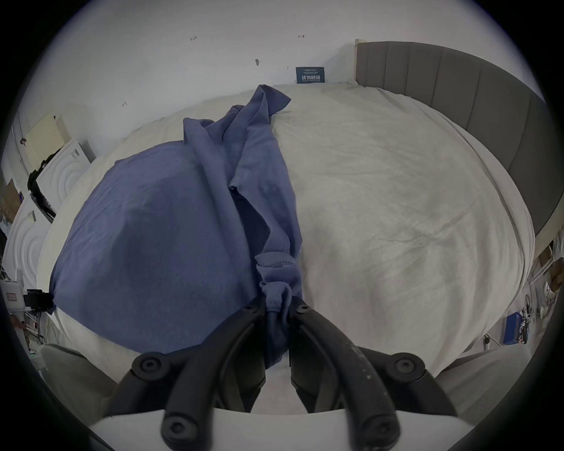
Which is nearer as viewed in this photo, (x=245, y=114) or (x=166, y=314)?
(x=166, y=314)

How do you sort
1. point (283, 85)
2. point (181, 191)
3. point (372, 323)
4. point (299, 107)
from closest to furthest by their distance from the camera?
point (372, 323)
point (181, 191)
point (299, 107)
point (283, 85)

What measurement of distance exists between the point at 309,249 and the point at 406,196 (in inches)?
5.41

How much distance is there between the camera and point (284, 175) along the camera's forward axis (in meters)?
0.171

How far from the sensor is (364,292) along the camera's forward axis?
0.114 m

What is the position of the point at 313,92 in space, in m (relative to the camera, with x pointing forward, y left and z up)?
(0.460, -0.110, 0.470)

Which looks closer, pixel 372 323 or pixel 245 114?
pixel 372 323

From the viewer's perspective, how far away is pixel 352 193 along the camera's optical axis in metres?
0.169

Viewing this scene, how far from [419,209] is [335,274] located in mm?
130

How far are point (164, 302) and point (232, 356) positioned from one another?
0.115 meters

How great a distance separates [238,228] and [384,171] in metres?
0.191

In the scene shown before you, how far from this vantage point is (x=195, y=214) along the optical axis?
0.559 ft

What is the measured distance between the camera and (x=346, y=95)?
42.2cm

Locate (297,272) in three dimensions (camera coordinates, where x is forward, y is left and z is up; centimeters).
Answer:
(11.4, -1.1, -3.3)

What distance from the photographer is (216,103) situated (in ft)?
1.914

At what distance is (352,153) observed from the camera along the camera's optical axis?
0.211 metres

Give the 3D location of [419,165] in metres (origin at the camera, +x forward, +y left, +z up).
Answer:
(0.187, -0.210, 0.092)

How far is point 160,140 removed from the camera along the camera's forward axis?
0.377 metres

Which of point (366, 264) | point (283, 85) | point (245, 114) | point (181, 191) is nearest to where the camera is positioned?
point (366, 264)

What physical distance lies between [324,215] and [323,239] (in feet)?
0.089

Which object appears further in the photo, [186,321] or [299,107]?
[299,107]

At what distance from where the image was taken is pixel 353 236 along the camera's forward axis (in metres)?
0.141

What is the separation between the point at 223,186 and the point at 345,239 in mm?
133
